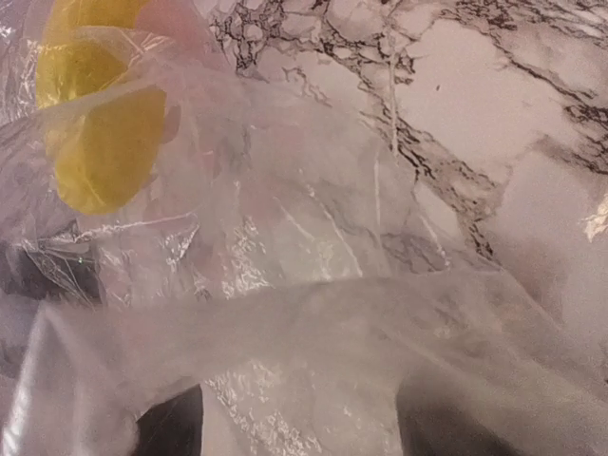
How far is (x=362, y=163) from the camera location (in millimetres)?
116

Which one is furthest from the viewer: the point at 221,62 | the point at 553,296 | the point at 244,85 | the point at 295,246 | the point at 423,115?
the point at 221,62

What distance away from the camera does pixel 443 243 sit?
0.093m

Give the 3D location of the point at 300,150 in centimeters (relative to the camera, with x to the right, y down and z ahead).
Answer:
(0.2, -3.2, 13.9)

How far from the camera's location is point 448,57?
92 mm

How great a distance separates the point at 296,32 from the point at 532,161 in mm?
125

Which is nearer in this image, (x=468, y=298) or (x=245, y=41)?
(x=468, y=298)

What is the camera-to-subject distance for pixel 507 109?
7.9 centimetres

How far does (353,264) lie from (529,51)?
95mm

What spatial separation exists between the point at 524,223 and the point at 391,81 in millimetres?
67

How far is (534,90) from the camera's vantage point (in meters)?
0.073

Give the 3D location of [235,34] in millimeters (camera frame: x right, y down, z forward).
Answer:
(-40, -125, 187)

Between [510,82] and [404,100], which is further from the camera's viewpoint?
[404,100]

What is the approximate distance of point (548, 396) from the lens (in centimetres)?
6.4

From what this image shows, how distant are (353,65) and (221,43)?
12.2cm

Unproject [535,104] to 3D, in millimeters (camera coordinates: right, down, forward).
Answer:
(69, -35, 73)

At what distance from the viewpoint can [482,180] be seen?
8.5 cm

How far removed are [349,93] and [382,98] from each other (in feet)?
0.052

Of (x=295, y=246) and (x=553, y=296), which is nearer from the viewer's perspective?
(x=553, y=296)

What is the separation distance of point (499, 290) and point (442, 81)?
0.224 ft

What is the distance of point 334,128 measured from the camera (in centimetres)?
12.6

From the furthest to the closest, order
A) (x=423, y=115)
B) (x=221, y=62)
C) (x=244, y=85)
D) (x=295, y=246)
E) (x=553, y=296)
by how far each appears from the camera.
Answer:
1. (x=221, y=62)
2. (x=244, y=85)
3. (x=295, y=246)
4. (x=423, y=115)
5. (x=553, y=296)

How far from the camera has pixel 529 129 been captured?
74mm
